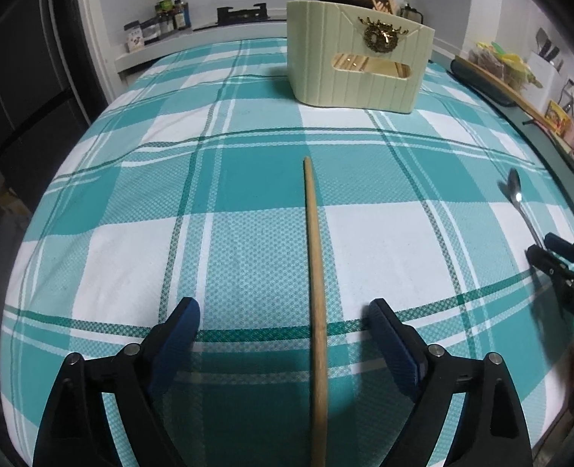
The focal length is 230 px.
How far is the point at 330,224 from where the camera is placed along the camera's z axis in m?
0.144

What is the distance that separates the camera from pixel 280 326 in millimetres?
109

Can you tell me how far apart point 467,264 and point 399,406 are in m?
0.104

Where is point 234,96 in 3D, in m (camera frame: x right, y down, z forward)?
(-0.065, -0.172, 0.251)

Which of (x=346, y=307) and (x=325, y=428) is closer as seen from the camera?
(x=325, y=428)

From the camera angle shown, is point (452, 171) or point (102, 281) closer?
point (102, 281)

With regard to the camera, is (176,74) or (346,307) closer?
(346,307)

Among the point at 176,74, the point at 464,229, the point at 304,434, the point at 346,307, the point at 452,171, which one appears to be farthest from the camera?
the point at 176,74

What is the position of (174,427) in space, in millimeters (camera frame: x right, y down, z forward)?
(-55, 95, 74)

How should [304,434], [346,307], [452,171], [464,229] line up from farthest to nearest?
[452,171], [464,229], [346,307], [304,434]

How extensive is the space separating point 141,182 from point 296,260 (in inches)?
5.71

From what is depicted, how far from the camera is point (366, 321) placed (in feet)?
0.362

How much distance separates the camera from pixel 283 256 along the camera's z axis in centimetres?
13.1

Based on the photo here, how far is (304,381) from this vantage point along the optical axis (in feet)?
0.307

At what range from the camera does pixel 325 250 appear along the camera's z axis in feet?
0.439

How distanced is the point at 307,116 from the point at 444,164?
14.7 centimetres

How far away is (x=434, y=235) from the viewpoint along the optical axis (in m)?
0.139

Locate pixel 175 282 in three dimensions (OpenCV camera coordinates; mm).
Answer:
(-63, 28, 120)

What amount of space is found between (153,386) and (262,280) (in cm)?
7.9

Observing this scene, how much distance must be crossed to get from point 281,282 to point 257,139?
13.3 cm

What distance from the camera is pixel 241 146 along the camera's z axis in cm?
18.9

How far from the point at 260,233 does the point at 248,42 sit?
23.89 inches

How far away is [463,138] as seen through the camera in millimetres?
226
